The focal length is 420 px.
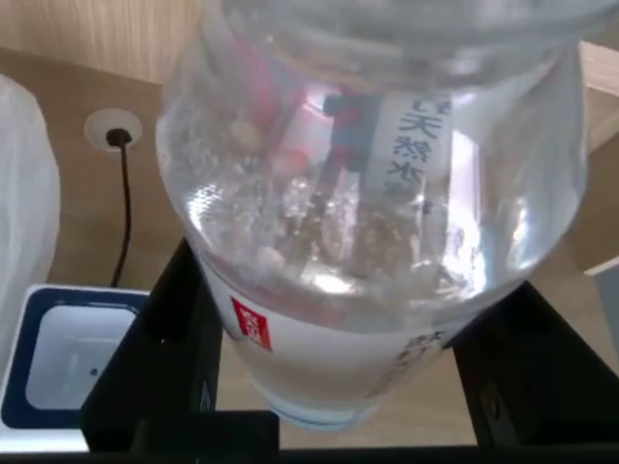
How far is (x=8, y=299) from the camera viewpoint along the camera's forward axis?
0.28 m

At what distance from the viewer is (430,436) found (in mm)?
404

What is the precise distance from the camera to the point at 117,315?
31.1 cm

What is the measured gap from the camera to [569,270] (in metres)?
0.50

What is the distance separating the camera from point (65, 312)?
0.30 metres

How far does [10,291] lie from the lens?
287 mm

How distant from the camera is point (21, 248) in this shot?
0.985ft

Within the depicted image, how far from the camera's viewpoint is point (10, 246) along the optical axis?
0.965 ft

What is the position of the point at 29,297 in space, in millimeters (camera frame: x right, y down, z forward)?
(-202, 47, 290)

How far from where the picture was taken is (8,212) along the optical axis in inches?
11.70
